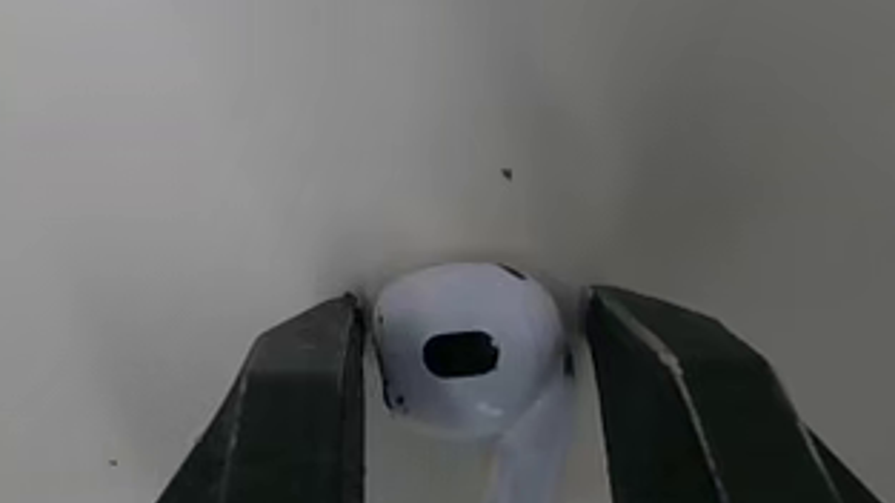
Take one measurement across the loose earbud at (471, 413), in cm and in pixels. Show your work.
Real size ≈ 1.5 cm
Endpoints: (417, 425), (571, 393)
Size in the image = √((571 - 417)² + (425 - 393)²) = 157 px
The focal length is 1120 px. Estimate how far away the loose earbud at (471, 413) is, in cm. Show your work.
Depth = focal length · real size / size in the image = 1120 · 1.5 / 157 = 10.7 cm
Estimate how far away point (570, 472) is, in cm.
10.7
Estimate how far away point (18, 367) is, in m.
0.110
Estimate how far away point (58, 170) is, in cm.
10.1
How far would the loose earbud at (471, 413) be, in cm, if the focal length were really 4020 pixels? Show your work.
Depth = focal length · real size / size in the image = 4020 · 1.5 / 157 = 38.4 cm
